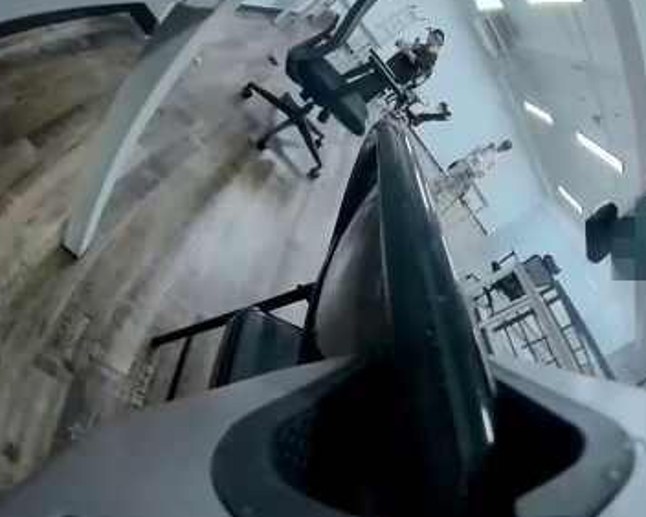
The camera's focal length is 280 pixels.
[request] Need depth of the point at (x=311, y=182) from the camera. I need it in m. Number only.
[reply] 1.70
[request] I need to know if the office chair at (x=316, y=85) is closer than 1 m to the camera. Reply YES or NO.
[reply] NO.
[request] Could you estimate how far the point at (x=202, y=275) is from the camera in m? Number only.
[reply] 0.93
